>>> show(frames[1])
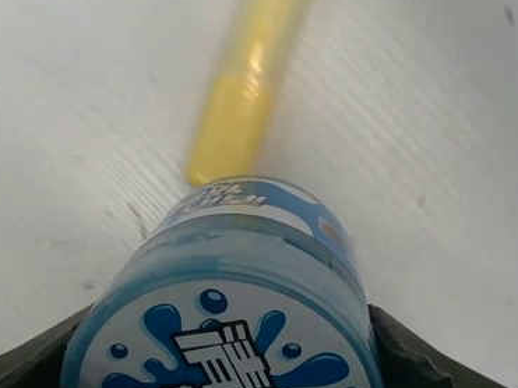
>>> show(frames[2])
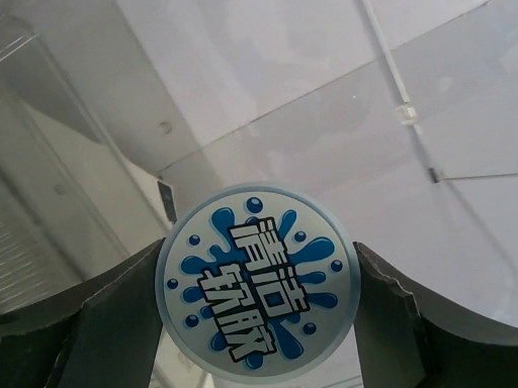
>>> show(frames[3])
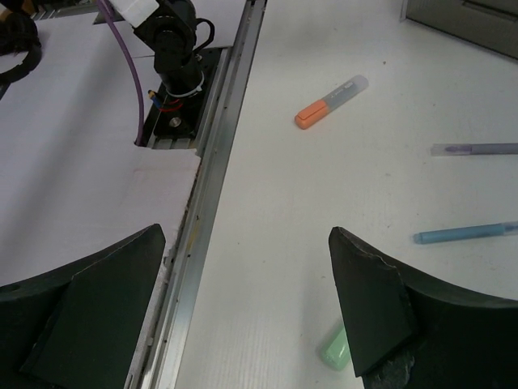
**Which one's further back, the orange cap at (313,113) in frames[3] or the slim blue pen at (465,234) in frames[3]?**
The orange cap.

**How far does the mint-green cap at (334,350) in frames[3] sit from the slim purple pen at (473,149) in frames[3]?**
272 mm.

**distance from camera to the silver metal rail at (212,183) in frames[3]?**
432 mm.

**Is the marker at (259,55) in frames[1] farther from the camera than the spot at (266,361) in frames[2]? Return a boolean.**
True

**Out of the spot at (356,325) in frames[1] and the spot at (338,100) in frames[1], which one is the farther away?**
The spot at (338,100) in frames[1].

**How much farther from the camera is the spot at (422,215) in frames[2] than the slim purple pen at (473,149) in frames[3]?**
95 mm.

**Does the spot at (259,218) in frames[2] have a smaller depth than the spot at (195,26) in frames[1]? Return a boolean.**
True

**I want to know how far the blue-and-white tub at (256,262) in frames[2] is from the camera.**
114 mm.

